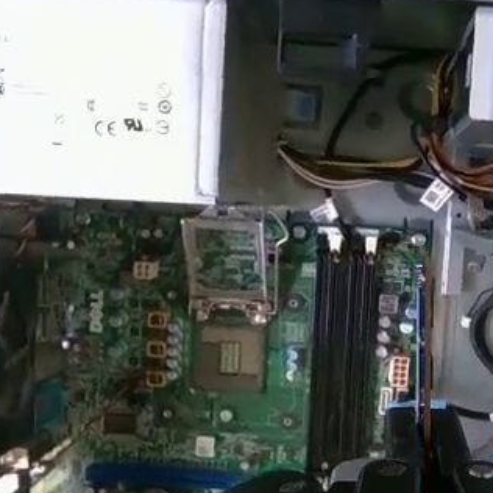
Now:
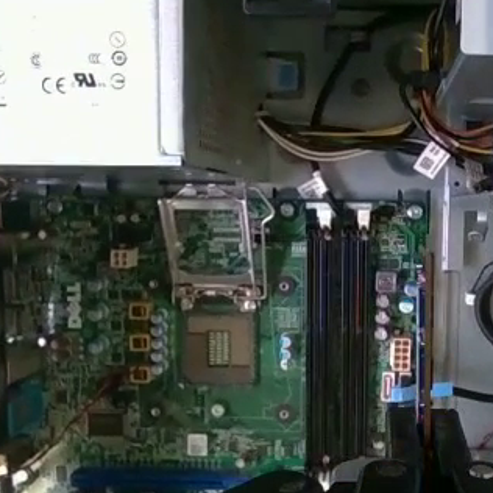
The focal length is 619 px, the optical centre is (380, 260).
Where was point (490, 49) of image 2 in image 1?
out of view
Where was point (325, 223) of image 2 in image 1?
[335, 247]
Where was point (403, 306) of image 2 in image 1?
[403, 327]
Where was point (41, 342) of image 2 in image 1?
[64, 344]
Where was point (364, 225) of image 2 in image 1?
[371, 251]
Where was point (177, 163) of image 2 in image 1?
[211, 202]
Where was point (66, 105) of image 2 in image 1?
[115, 146]
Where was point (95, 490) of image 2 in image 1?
[108, 484]
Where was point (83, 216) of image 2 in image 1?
[109, 228]
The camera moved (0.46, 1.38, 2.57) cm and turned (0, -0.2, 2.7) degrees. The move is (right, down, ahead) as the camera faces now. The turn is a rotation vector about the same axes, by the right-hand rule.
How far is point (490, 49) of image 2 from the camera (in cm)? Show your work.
In image 1: out of view, so can't triangulate
Estimated depth ≈ 19.9 cm
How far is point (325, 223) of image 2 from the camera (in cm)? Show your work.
In image 1: (335, 247)
Lens distortion: small
Without the rotation = (335, 247) rotated by (0, 0.2, -2.7) degrees = (337, 249)
Shift in y = 249 - 223 = 26 px
Pixels from centre = 249 - 260 = -11 px
Depth = (focal length × move down - pixels from centre × move ahead) / shift = (619 × 1.38 - (-11) × 2.57) / 26 = (854.22 - (-28.27)) / 26 = 882.49 / 26 = 33.9 cm
